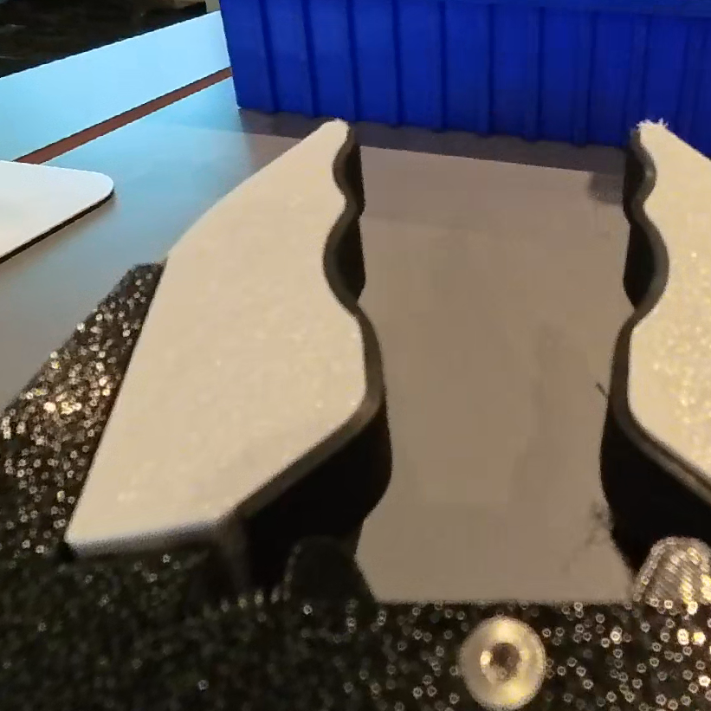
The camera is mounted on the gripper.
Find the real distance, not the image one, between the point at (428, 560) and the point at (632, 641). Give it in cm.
14.8 cm
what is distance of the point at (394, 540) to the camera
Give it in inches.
8.1 in
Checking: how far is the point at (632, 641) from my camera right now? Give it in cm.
5.5 cm
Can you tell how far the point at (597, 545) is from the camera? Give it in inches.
7.7 in
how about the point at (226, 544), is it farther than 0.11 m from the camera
no
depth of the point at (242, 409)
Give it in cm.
8.0 cm
